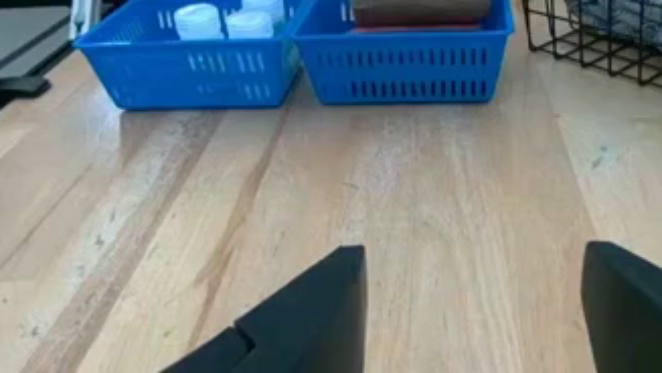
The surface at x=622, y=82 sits 46 centimetres from the camera.
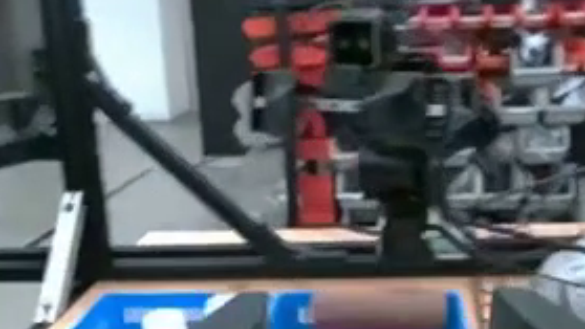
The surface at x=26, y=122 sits 97 centimetres from the camera.
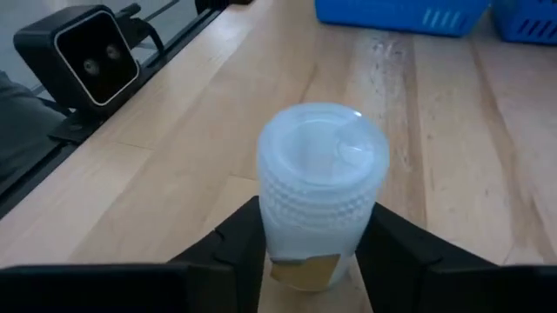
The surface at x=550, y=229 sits 12 centimetres from the camera.
